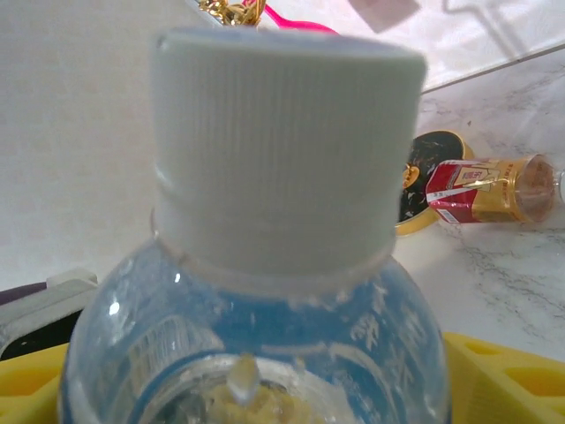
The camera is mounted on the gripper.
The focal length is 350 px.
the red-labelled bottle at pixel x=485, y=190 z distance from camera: 297 mm.
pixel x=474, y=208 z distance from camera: 312 mm.
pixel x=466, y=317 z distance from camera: 305 mm.
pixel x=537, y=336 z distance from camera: 254 mm.
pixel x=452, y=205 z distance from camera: 332 mm.
